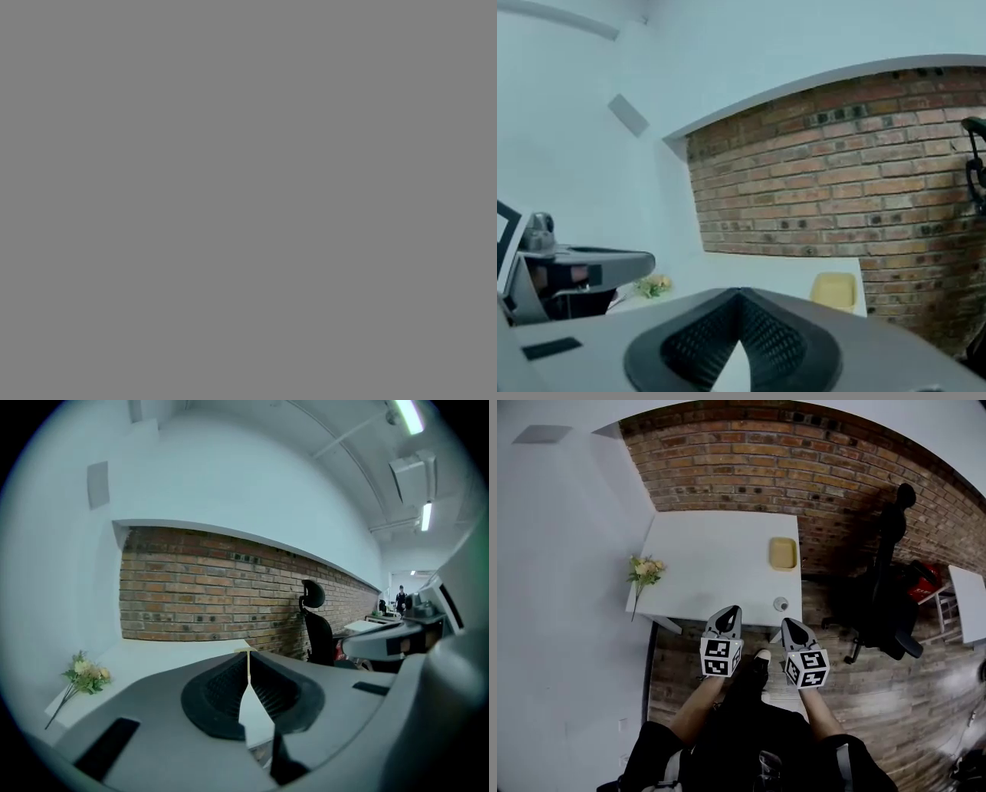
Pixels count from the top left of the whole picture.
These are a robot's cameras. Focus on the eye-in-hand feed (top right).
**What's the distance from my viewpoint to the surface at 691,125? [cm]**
81.0 cm

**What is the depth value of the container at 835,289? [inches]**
18.1 in

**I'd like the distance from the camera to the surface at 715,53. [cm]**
66.2 cm

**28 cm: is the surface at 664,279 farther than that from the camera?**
yes

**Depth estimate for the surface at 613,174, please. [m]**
0.803 m

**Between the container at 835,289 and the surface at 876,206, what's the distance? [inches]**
13.7 in

